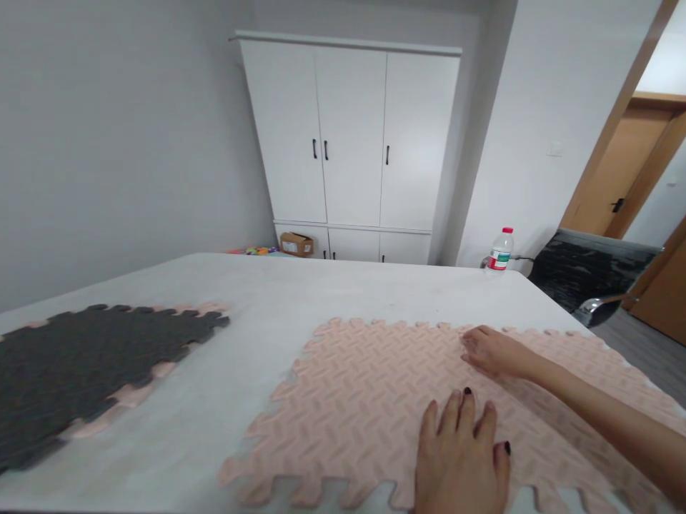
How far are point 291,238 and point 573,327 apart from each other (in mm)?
1565

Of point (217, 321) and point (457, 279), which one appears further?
point (457, 279)

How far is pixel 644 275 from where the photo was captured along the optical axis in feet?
3.754

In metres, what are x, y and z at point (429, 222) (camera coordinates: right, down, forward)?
(0.590, -0.325, 1.448)

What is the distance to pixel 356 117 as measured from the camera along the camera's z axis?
1.221 meters

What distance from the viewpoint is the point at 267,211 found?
5.786 feet

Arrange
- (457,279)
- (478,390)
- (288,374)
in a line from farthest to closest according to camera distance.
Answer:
1. (457,279)
2. (288,374)
3. (478,390)

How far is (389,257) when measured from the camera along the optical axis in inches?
66.38

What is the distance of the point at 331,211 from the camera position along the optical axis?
63.46 inches

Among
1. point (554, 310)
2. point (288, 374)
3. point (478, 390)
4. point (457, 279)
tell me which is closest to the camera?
point (478, 390)

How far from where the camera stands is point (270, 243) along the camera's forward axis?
1.884 metres

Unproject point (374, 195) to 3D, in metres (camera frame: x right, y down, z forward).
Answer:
(0.207, -0.536, 1.453)

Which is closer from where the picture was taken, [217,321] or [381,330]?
[381,330]

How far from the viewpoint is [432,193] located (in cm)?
132.0

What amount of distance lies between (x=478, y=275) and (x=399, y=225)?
930mm

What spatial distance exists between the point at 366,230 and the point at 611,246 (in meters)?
1.429

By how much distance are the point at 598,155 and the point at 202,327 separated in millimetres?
1868

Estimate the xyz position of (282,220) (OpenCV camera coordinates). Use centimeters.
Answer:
(-39.1, -34.3, 176.9)

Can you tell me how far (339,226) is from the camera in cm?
166.5

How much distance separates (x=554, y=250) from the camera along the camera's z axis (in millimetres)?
984

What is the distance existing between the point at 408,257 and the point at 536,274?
0.876 metres

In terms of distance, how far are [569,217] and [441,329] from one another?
1473 mm
